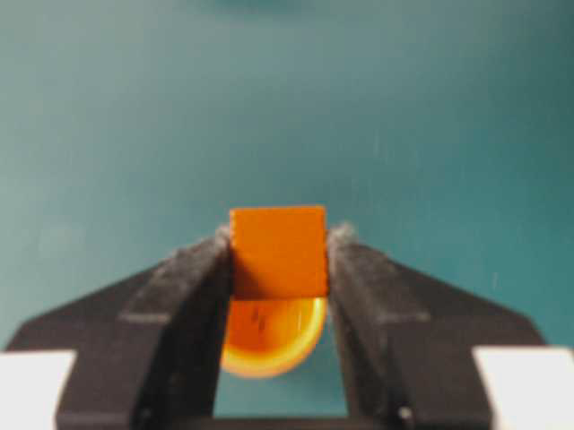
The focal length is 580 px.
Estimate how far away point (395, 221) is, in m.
0.33
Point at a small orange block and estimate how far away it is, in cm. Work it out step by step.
Position in the image: (278, 242)
Opposite edges: (233, 254), (326, 251)
Size in pixels = sqrt((326 - 233)^2 + (254 - 251)^2) = 93 px
Actual size ≈ 2.5 cm
Distance = focal length * actual size / size in pixels = 580 * 2.5 / 93 = 15.6 cm
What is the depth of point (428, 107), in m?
0.36
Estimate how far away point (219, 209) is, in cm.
32.8
